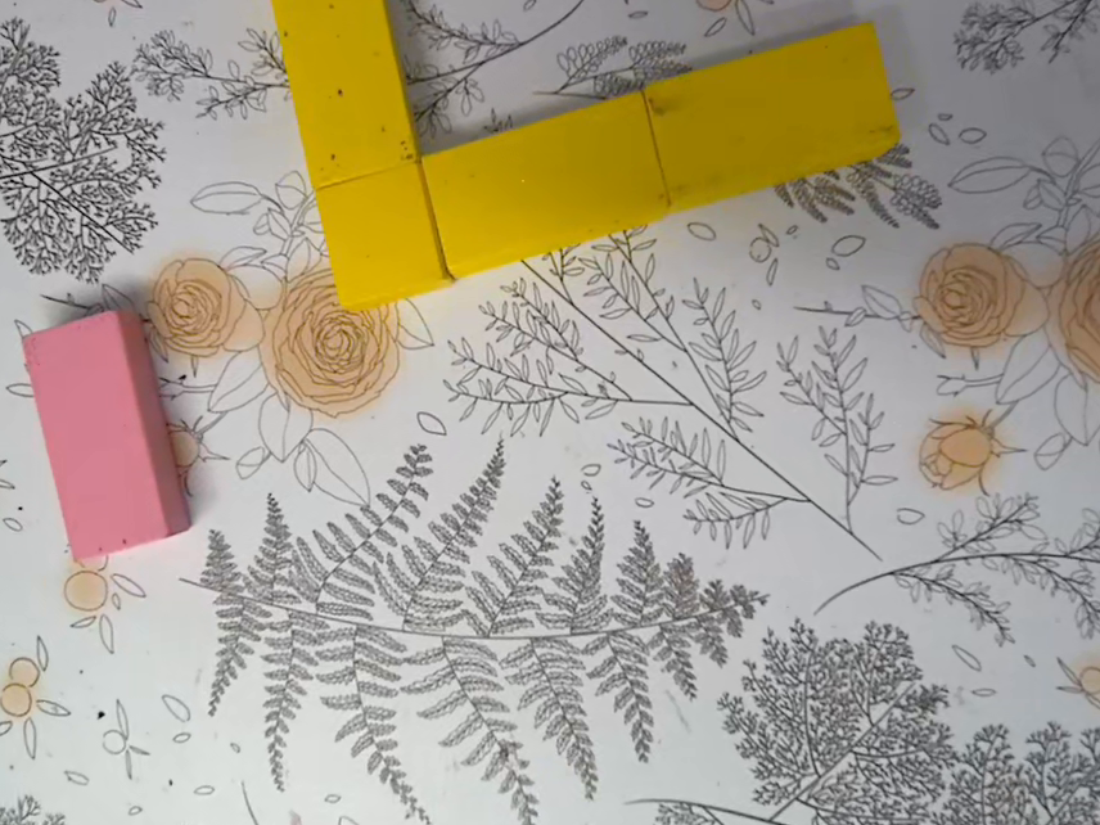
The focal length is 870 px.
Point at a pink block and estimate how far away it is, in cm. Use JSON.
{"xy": [88, 360], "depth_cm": 23.9}
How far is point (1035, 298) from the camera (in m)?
0.236
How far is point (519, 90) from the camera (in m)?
0.245
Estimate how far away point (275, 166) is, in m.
0.250
